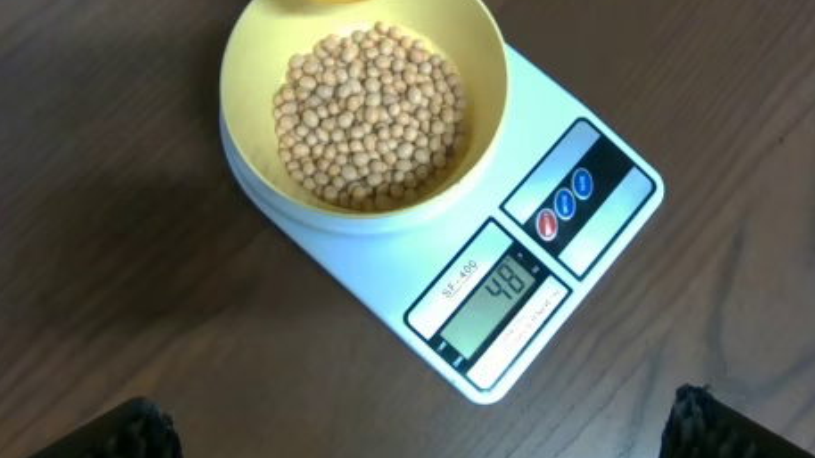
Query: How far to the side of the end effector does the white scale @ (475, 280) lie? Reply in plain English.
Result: In the left-right direction, the white scale @ (475, 280) is displaced from the claw by 2.6 centimetres right.
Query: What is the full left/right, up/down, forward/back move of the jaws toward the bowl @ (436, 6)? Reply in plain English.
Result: The fingertips will meet the bowl @ (436, 6) after a gripper-frame move of 0.6 centimetres right, 4.7 centimetres up and 21.2 centimetres forward.
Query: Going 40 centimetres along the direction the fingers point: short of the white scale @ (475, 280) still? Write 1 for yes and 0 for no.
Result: 0
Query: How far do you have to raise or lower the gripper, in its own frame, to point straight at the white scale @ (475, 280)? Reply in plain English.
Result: The up/down move of the end effector in its own frame that lines it up with the white scale @ (475, 280) is 7.7 centimetres down.
